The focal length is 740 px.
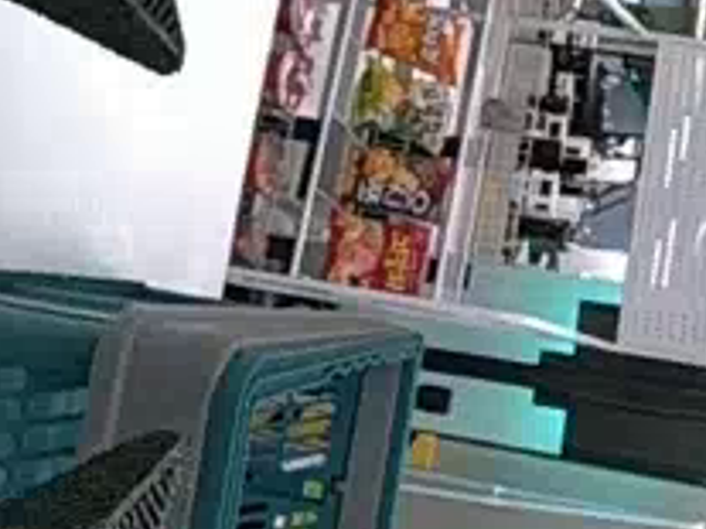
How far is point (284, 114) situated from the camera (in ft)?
5.41

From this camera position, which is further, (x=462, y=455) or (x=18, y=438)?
(x=462, y=455)

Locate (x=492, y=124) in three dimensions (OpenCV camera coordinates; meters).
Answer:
(0.293, -0.291, 1.507)

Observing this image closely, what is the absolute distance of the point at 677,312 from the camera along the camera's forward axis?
143.0 centimetres

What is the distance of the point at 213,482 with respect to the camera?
0.885 ft

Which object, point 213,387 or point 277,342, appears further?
point 277,342

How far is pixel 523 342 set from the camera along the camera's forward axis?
2220mm

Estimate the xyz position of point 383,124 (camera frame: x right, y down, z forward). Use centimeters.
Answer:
(7.1, -29.8, 157.8)

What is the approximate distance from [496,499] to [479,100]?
42.74 inches

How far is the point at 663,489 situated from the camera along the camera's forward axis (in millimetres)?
2055

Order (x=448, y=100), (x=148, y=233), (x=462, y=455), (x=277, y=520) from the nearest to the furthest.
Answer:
1. (x=277, y=520)
2. (x=148, y=233)
3. (x=448, y=100)
4. (x=462, y=455)

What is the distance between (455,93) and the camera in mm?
1633

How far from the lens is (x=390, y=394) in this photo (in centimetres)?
55.0

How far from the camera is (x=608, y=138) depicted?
7515 mm

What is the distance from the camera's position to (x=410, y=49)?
1.60 meters

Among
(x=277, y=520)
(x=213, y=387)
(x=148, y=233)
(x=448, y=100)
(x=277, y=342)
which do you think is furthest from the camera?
(x=448, y=100)

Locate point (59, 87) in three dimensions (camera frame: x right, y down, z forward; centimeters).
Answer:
(-19.7, -12.2, 54.0)

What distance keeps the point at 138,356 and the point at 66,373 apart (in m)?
0.04

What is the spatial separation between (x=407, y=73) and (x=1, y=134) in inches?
47.27

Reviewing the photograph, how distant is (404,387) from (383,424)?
0.102 ft

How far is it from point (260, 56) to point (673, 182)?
1.02 m

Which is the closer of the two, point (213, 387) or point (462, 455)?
point (213, 387)

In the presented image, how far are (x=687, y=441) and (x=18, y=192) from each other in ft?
4.41
